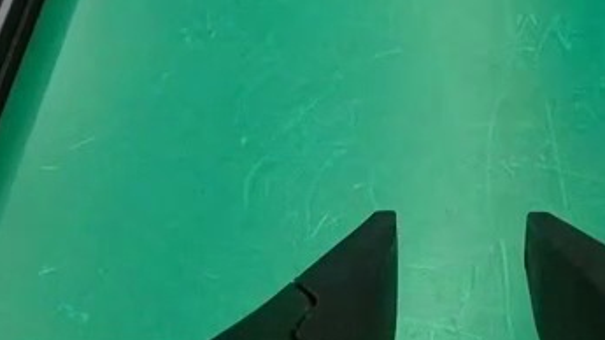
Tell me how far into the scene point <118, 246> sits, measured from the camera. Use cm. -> 28.5 centimetres
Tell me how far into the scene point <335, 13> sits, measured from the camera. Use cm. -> 28.6 centimetres
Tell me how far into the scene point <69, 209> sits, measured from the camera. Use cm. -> 30.4 centimetres
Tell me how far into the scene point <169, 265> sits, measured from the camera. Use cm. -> 27.1 centimetres
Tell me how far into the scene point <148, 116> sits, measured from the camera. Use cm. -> 30.7 centimetres
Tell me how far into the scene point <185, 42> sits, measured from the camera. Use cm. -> 31.6 centimetres
